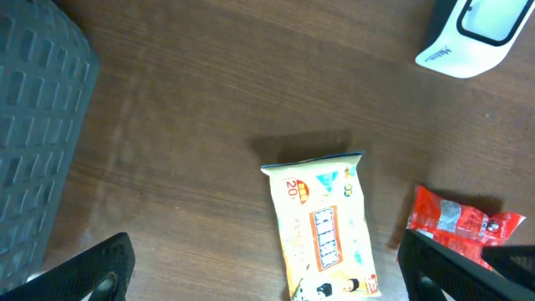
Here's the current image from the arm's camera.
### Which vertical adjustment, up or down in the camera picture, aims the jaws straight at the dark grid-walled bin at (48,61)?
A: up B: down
A

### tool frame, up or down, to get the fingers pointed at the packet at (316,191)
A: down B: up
A

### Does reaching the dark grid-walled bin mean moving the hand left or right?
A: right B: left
B

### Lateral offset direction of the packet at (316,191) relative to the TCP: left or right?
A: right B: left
A

